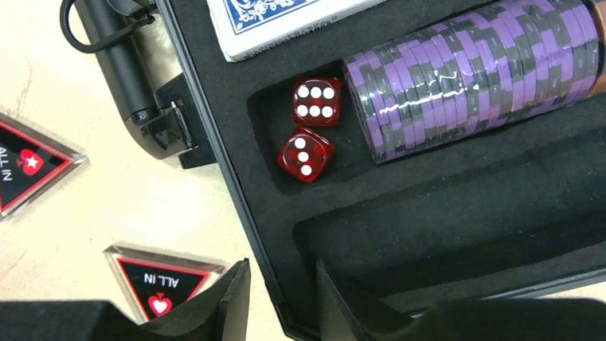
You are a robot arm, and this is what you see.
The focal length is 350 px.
* **the triangular button seen at (x=27, y=161) offset from the jaw tips along pointing direction (inches):** 2.8
* **the triangular button seen at (x=27, y=161) horizontal side vs hand:** left
* **camera range to the red die seen at (x=306, y=151) (inches):** 5.1
